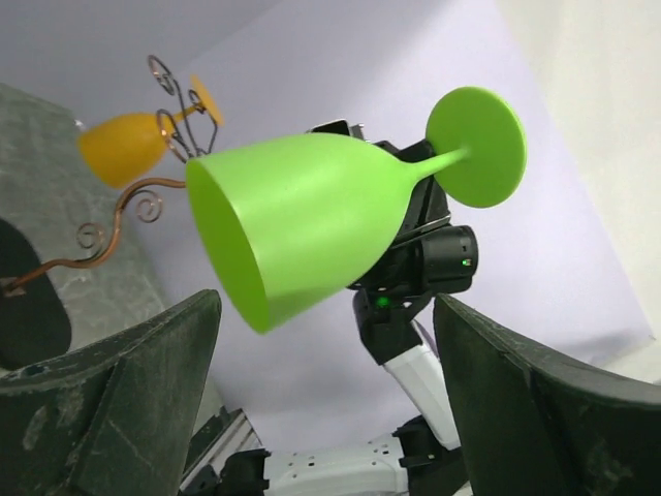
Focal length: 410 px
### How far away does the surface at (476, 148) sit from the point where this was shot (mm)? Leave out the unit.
243

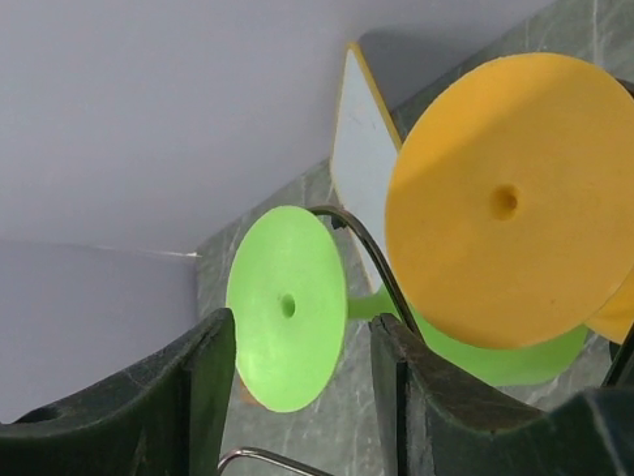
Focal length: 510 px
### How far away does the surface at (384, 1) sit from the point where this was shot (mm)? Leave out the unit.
472

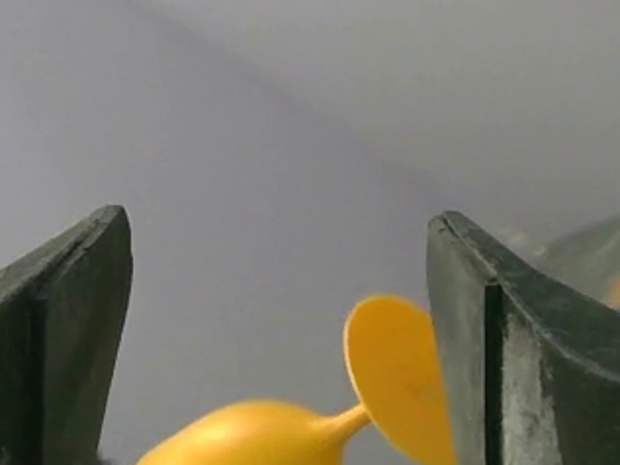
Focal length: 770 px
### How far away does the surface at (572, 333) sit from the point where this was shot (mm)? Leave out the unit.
87

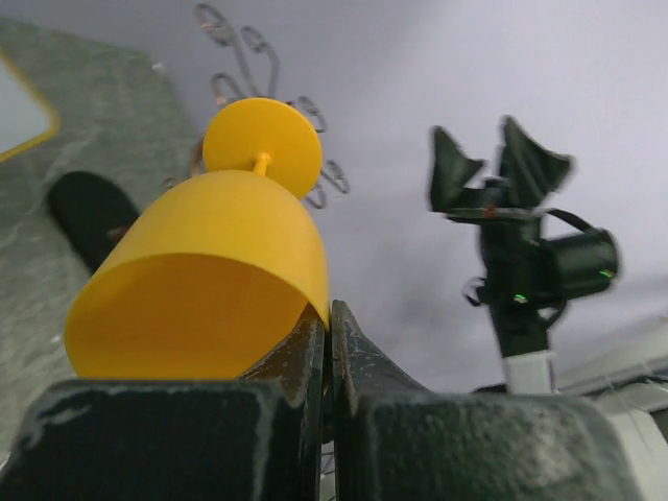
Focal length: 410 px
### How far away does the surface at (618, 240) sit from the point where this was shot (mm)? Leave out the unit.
729

